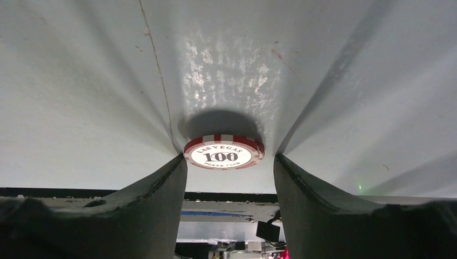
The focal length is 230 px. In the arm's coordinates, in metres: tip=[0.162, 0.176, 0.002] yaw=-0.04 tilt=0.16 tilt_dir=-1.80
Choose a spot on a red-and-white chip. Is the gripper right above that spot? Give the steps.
Red-and-white chip: pixel (222, 152)
Where the gripper would land: (229, 157)
Gap right in the picture ~ -0.002 m
Gap up in the picture ~ 0.030 m
Picture right, in the arm's axes = (cos(yaw), sin(yaw)) = (cos(-0.04), sin(-0.04)) = (0.999, -0.040)
Picture up, in the arm's axes = (-sin(yaw), cos(yaw)) = (0.040, 0.999)
Move = gap right * picture right + gap up * picture up = -0.002 * (0.999, -0.040) + 0.030 * (0.040, 0.999) = (-0.001, 0.030) m
Goal = tip + move = (0.162, 0.176) + (-0.001, 0.030) = (0.161, 0.206) m
Distance to move = sqrt((-0.001)**2 + 0.030**2) = 0.030 m
Lined up (within 0.02 m)? 0.030 >= 0.02, so no
